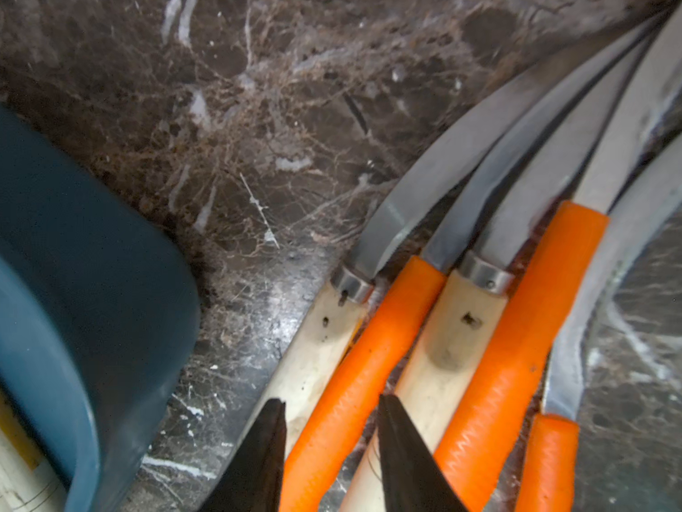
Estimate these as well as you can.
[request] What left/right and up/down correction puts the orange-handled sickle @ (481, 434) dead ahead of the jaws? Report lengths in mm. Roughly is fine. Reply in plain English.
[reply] 56 mm right and 25 mm down should do it.
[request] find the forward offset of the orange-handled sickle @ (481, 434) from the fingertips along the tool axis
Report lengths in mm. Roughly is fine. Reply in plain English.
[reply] The orange-handled sickle @ (481, 434): 10 mm.
